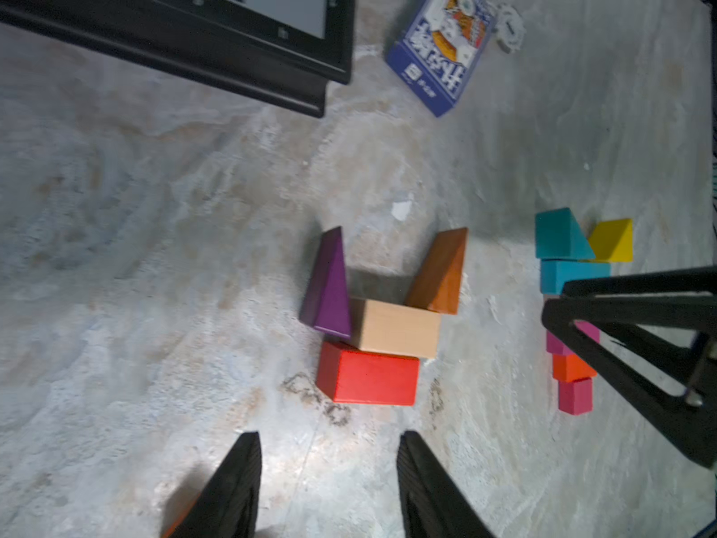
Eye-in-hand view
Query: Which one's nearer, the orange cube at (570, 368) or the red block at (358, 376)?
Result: The red block sits closer.
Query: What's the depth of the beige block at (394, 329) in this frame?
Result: That's 18.9 cm.
